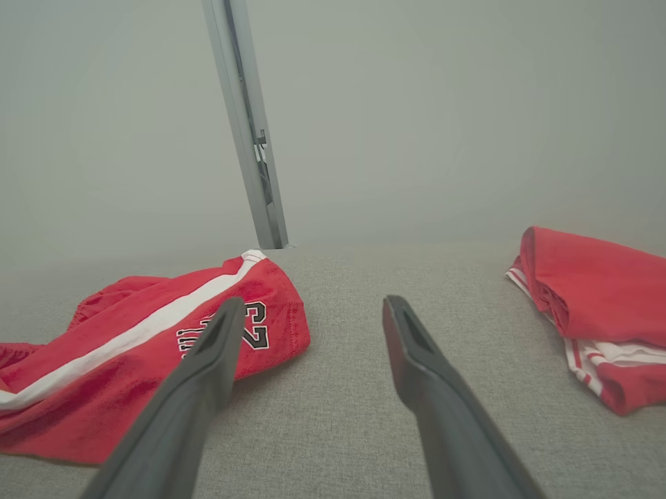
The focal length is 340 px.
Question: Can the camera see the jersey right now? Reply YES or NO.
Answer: YES.

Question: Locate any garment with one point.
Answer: [94, 375]

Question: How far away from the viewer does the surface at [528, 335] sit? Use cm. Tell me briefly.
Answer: The depth is 26.9 cm.

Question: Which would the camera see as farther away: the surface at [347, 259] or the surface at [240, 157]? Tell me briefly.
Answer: My answer is the surface at [240, 157].

